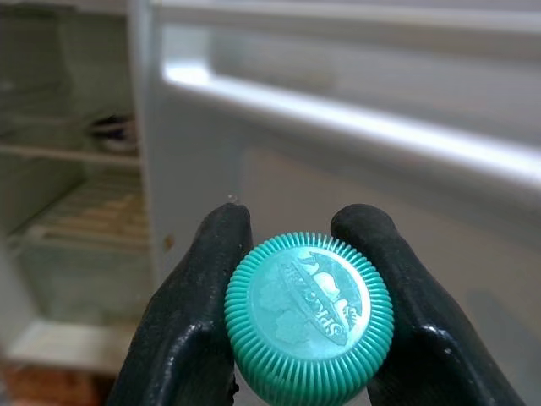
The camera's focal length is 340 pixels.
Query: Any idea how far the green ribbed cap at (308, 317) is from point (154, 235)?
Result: The distance is about 26 cm.
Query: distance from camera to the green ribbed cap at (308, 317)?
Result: I'd estimate 6 cm.
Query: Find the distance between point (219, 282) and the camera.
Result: Estimated at 7 cm.
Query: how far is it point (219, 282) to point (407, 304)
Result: Somewhere around 4 cm.
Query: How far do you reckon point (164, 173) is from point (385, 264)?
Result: I get 23 cm.
